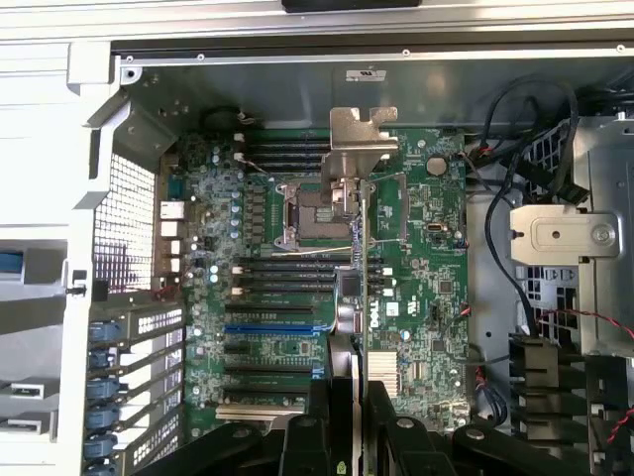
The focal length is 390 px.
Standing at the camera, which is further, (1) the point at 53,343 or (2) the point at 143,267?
(1) the point at 53,343

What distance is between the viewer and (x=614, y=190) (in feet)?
0.986

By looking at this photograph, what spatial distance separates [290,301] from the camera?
0.395 meters

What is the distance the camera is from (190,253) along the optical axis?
0.403 meters

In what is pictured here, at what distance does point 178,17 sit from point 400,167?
314mm

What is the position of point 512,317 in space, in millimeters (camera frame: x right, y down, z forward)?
(196, 75, 387)

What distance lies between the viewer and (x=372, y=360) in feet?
1.250

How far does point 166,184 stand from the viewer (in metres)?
0.399

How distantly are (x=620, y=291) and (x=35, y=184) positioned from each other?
586 millimetres

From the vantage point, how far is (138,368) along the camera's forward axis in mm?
308

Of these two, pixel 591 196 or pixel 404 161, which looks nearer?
pixel 591 196

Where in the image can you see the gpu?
(354, 297)

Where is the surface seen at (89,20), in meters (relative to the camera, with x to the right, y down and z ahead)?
(-0.269, -0.263, 0.457)

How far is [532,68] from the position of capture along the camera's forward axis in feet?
0.877

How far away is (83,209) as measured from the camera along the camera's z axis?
258 millimetres

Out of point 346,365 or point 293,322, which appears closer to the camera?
point 346,365

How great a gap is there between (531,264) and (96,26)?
53.0cm

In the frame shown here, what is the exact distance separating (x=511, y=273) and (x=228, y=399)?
12.13 inches
